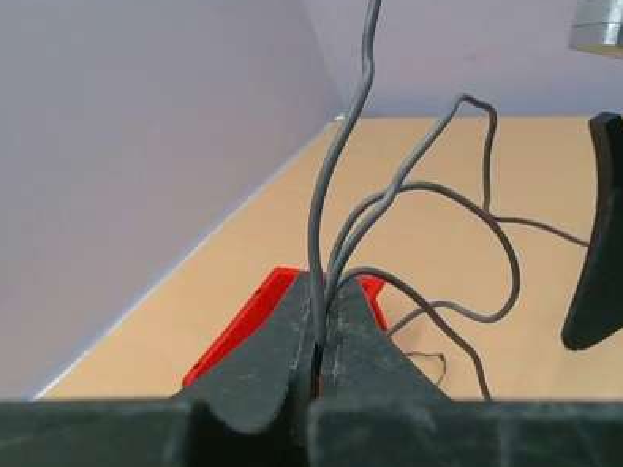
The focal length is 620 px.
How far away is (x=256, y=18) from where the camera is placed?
34.51 inches

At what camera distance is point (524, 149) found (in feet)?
2.484

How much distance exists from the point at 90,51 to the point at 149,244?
0.236m

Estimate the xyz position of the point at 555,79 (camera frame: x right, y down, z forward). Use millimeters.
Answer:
(321, -202, 787)

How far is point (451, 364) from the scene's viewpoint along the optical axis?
20.46 inches

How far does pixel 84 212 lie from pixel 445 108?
52.7 cm

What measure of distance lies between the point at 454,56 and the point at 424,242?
1.085ft

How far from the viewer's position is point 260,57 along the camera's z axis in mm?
888

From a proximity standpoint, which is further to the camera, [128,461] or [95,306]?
[95,306]

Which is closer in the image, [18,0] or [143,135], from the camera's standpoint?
[18,0]

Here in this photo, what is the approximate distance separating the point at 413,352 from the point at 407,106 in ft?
1.698

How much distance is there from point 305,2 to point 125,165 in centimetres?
40.3

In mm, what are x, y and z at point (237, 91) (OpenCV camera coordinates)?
(-101, -198, 863)

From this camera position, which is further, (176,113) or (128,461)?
(176,113)

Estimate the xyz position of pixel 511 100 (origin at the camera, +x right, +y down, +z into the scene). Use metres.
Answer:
(0.280, -0.186, 0.842)

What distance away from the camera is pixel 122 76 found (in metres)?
0.725

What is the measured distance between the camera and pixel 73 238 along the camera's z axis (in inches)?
27.66

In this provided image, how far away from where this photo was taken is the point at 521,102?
835 mm

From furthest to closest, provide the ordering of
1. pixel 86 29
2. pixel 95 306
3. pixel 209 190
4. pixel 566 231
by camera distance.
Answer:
pixel 209 190 → pixel 95 306 → pixel 86 29 → pixel 566 231

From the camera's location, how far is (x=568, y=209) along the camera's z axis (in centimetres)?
63.1

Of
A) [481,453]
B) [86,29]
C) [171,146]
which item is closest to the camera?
[481,453]

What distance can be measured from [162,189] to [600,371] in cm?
54.5

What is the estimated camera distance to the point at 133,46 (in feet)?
2.398
